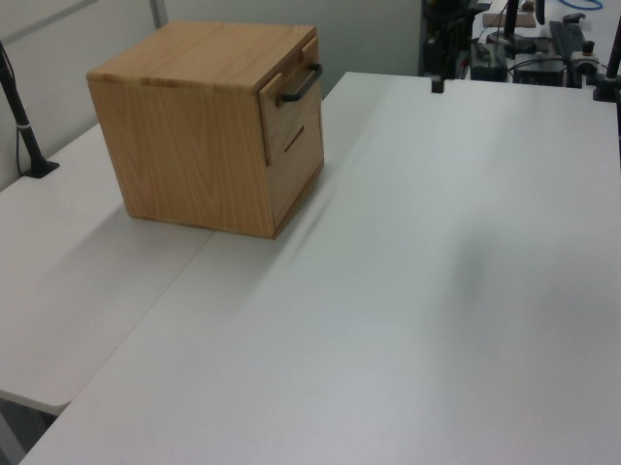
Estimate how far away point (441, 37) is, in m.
0.974
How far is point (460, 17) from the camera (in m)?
0.962
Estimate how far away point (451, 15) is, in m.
0.955
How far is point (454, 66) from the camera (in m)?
1.063
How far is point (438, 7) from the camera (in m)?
0.952
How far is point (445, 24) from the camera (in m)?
0.973
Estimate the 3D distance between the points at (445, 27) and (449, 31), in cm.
2.2
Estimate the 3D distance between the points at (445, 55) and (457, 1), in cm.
8.9
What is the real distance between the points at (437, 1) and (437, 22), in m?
0.034
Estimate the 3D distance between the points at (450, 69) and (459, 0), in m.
0.147
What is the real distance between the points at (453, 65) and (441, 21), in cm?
11.8
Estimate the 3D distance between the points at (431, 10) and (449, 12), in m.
0.030
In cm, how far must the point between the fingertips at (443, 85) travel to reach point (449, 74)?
3.0
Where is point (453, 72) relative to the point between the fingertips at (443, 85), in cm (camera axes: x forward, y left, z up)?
0.6, -1.9, 2.6
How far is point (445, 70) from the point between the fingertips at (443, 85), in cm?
3.3
